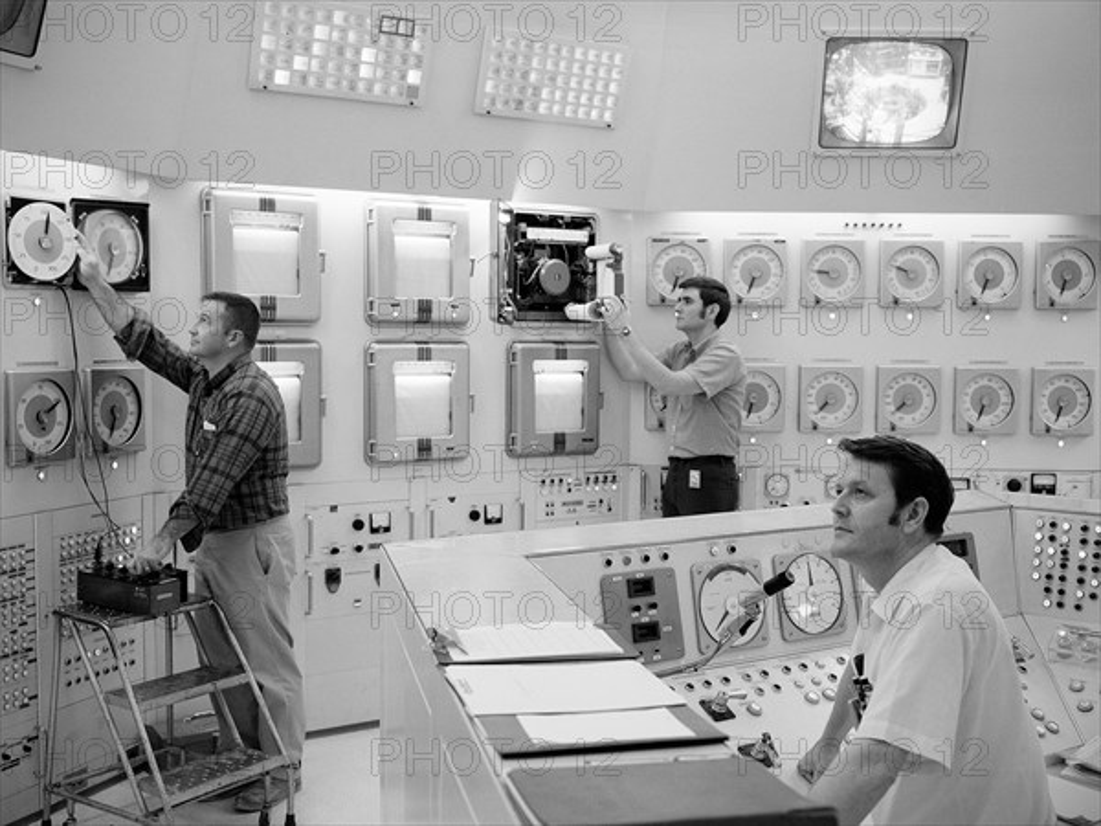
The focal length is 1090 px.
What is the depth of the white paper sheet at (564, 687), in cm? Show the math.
Endpoints: (454, 691), (667, 685)
Actual size ~ 29.9 cm
Apparent size = sqrt((667 - 454)**2 + (691 - 685)**2) = 213 px
Distance = focal length * actual size / apparent size = 1090 * 29.9 / 213 = 153.0 cm
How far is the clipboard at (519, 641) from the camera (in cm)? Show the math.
Endpoints: (431, 646), (616, 639)
Actual size ~ 28.7 cm
Apparent size = sqrt((616 - 431)**2 + (646 - 639)**2) = 185 px
Distance = focal length * actual size / apparent size = 1090 * 28.7 / 185 = 169.1 cm
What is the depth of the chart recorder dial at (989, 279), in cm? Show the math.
Endpoints: (989, 241), (989, 310)
Actual size ~ 30.4 cm
Apparent size = 310 - 241 = 69 px
Distance = focal length * actual size / apparent size = 1090 * 30.4 / 69 = 480.2 cm
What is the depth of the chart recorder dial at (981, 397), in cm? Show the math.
Endpoints: (985, 367), (985, 436)
Actual size ~ 31.0 cm
Apparent size = 436 - 367 = 69 px
Distance = focal length * actual size / apparent size = 1090 * 31.0 / 69 = 489.7 cm
